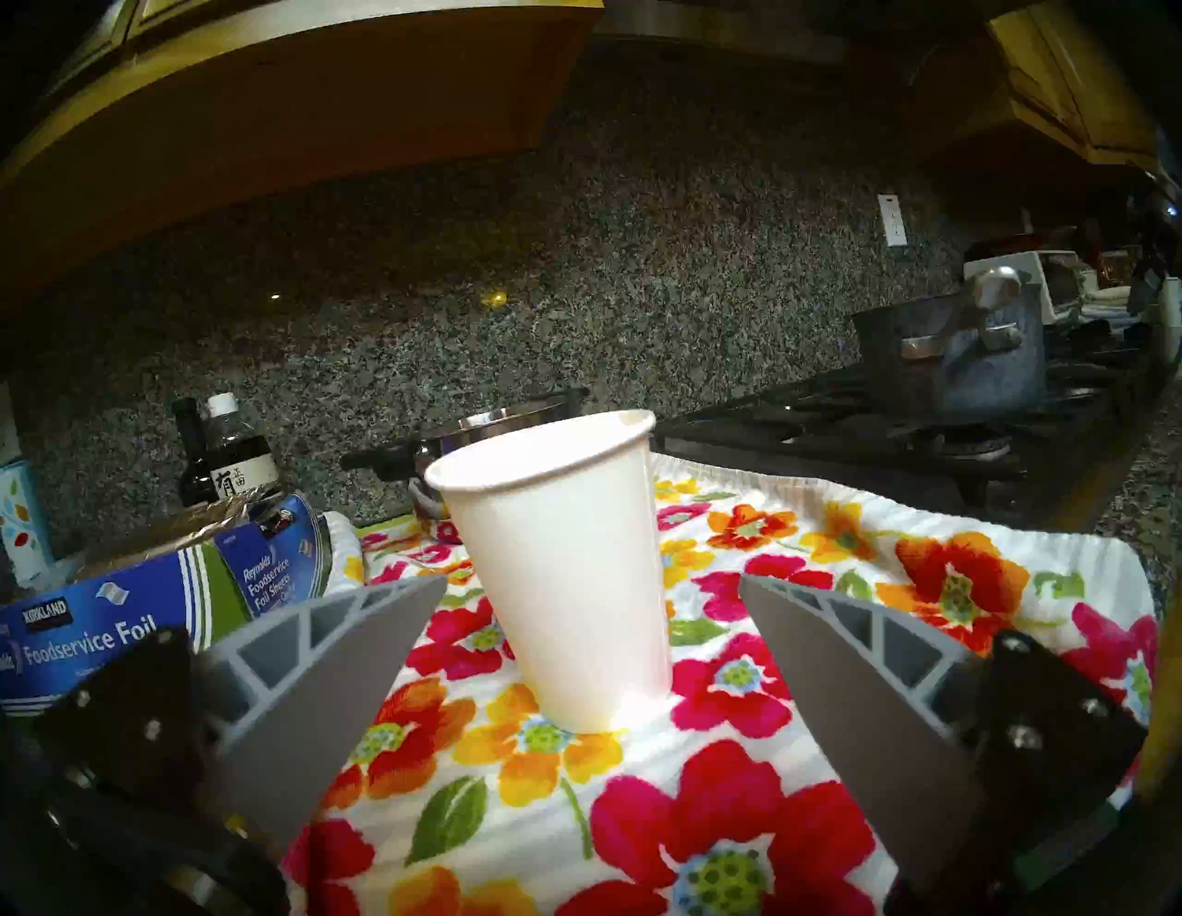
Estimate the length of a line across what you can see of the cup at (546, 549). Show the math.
Actual size ~ 12.1 cm
Opposite edges: (538, 426), (558, 727)
Size in pixels = sqrt((558 - 538)**2 + (727 - 426)**2) = 302 px
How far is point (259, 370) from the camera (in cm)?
52.1
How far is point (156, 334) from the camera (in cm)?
46.9
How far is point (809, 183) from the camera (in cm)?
76.9
